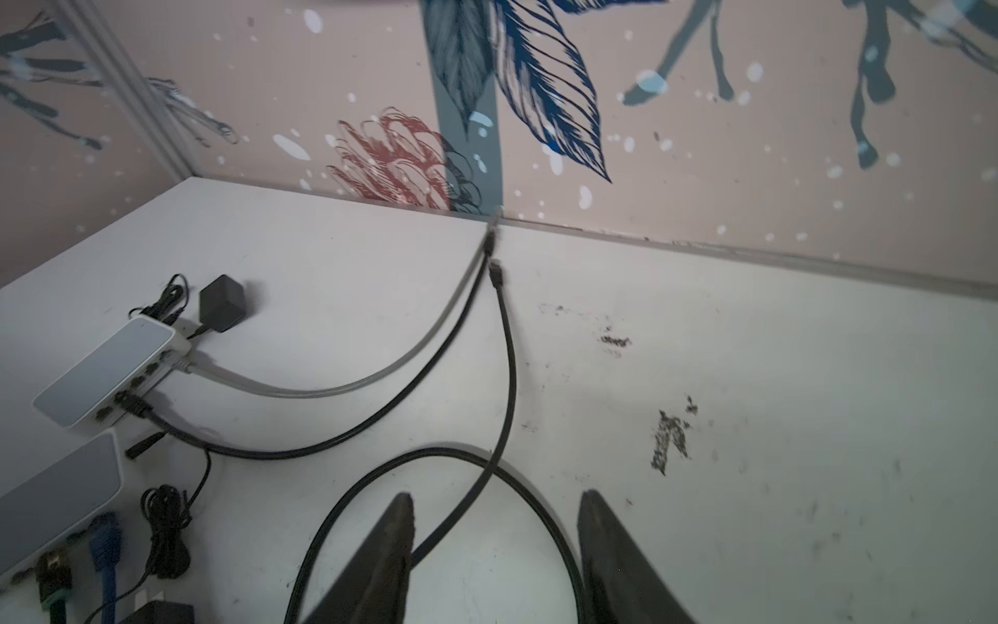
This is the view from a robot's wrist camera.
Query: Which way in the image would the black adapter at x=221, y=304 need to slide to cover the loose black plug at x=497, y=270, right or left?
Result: right
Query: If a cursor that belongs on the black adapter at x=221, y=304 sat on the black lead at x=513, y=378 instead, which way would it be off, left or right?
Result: right
